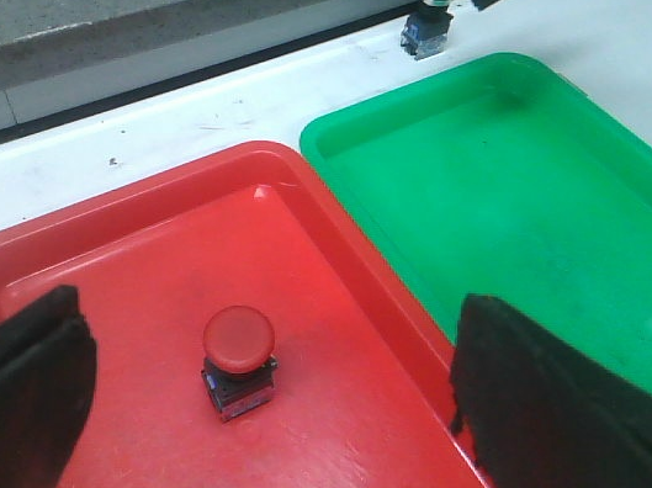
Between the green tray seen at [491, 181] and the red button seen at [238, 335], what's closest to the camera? The red button.
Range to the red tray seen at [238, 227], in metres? 0.460 metres.
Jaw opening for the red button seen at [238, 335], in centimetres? 3.7 centimetres.
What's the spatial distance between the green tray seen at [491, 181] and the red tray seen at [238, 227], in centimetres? 21.2 centimetres.
